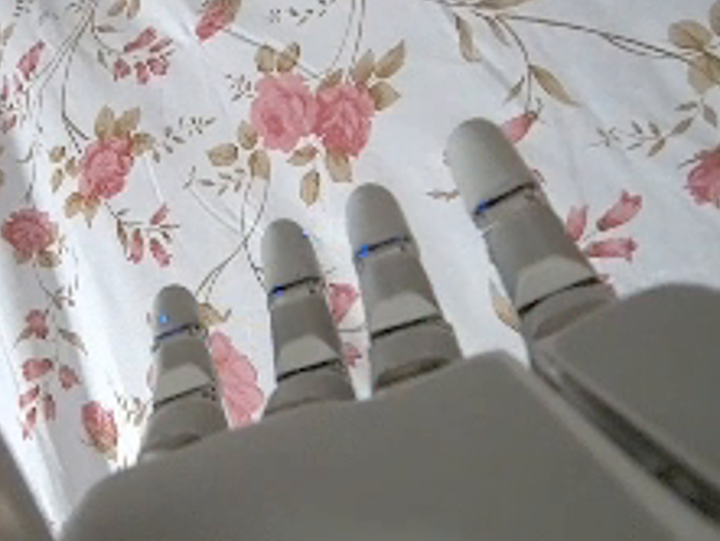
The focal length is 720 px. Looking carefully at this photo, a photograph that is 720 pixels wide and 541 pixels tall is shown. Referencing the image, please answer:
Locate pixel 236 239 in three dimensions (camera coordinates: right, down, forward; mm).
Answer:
(-93, -21, 534)

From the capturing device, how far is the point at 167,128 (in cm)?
57.3

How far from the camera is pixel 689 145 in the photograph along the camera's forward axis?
1.529 feet

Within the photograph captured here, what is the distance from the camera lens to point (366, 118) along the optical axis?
1.722ft

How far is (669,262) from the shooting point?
0.457 m

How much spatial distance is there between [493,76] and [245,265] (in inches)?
7.76

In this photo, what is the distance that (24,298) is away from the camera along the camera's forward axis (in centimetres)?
59.2

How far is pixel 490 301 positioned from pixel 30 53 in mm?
467

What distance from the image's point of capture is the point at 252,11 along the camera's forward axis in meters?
0.574

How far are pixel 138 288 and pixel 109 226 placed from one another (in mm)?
61

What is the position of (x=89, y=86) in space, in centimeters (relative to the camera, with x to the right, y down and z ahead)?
(-24.0, -15.2, 60.7)

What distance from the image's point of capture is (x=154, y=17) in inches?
23.89

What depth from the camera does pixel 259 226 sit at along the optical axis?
1.742 feet

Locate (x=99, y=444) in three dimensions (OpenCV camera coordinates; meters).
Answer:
(-0.209, 0.131, 0.561)

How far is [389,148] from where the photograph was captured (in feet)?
1.692
